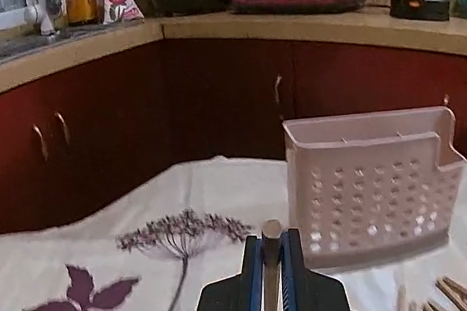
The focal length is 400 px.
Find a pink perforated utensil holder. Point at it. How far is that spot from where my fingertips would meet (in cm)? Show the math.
Where the fingertips would meet: at (268, 251), depth ≈ 13.1 cm
Pink perforated utensil holder: at (373, 182), depth ≈ 35.7 cm
Forward = object depth − fingertip depth = 35.7 − 13.1 = 22.6 cm
Right of the fingertips ≈ 9.5 cm
Down from the fingertips ≈ -0.3 cm
Distance = √(forward² + right² + down²) = √(22.6² + 9.5² + (-0.3)²) = 24.5 cm
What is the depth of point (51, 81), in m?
0.687
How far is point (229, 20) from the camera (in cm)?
88.6
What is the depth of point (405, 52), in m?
0.720
